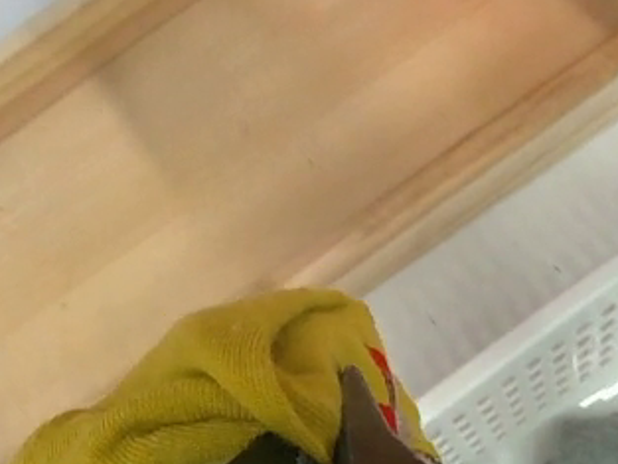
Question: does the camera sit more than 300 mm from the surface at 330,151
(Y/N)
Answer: Y.

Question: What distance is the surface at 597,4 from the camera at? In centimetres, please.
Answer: 40.6 cm.

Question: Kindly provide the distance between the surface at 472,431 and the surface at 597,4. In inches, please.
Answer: 9.4 in.

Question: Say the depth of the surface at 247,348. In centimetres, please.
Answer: 11.0 cm.

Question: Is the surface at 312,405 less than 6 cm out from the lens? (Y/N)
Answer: N.

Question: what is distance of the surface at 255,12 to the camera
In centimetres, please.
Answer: 46.9 cm.

